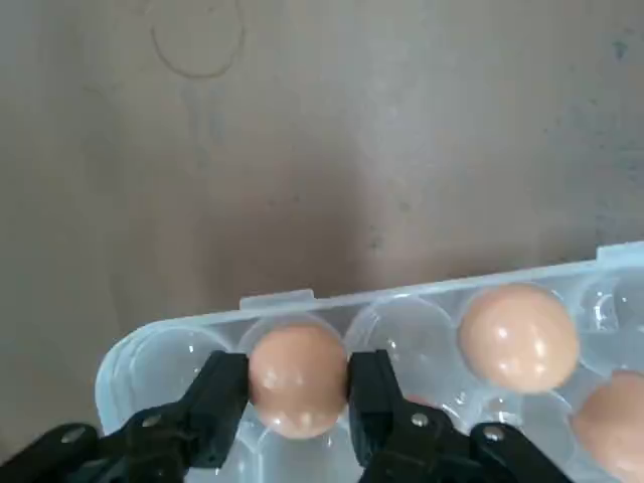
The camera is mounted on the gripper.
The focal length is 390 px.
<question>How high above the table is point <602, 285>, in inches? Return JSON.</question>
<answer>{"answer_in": 1.0}</answer>
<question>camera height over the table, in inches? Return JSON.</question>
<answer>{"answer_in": 7.3}</answer>
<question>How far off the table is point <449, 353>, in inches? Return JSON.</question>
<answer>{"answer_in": 0.9}</answer>
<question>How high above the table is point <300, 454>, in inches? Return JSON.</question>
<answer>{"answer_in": 0.7}</answer>
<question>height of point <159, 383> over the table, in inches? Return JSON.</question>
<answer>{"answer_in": 0.8}</answer>
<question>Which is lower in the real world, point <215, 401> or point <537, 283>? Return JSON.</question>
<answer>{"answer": "point <537, 283>"}</answer>
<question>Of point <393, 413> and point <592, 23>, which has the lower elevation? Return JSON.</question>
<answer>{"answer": "point <592, 23>"}</answer>
